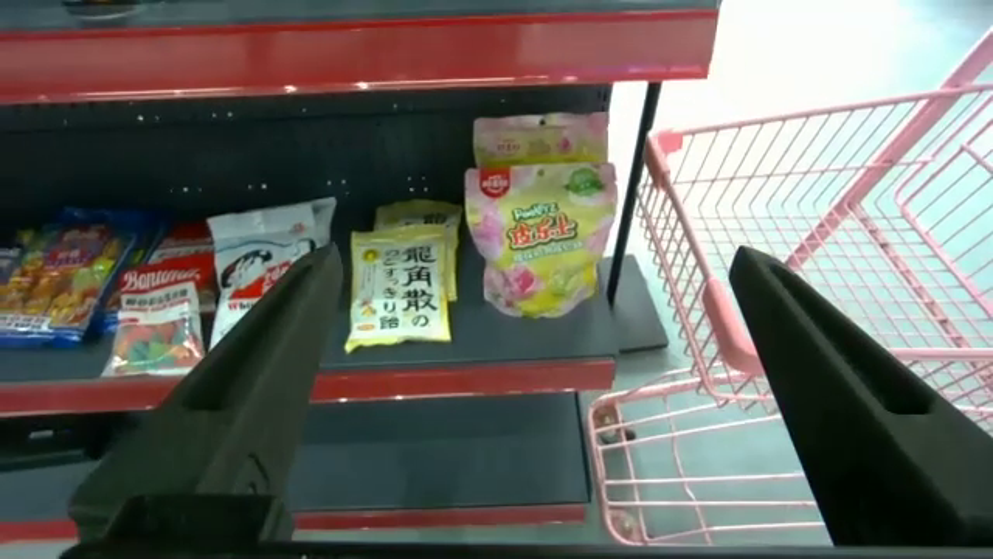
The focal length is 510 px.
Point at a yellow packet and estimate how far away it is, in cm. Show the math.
Pixel: (401, 288)
Edges: (351, 289), (444, 286)
Apparent span = sqrt((444 - 351)^2 + (289 - 286)^2) = 93 px
Physical span ≈ 12.2 cm
Depth = focal length * physical span / apparent span = 510 * 12.2 / 93 = 66.9 cm
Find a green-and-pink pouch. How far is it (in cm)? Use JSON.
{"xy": [542, 218], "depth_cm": 57.9}
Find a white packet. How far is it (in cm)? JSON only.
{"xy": [255, 266], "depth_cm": 67.6}
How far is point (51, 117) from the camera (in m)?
0.677
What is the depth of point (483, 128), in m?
0.622
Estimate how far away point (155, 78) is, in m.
0.310
